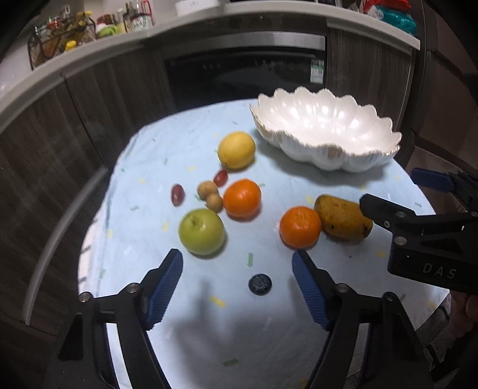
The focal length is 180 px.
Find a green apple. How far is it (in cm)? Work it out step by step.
Pixel: (201, 231)
Endpoints: (195, 210), (208, 254)
Apparent size = √((208 − 195)² + (254 − 210)²) = 46 px
Physical size ≈ 4.7 cm
Depth = focal length × physical size / apparent size = 180 × 4.7 / 46 = 18.4 cm
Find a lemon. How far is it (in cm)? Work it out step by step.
Pixel: (236, 150)
Endpoints: (217, 150), (255, 150)
Apparent size = 255 − 217 = 38 px
Physical size ≈ 5.6 cm
Depth = focal length × physical size / apparent size = 180 × 5.6 / 38 = 26.5 cm
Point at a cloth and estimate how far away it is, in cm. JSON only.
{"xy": [220, 335], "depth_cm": 13.6}
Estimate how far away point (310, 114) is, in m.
0.36
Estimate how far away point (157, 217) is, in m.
0.24
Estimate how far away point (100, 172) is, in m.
0.45
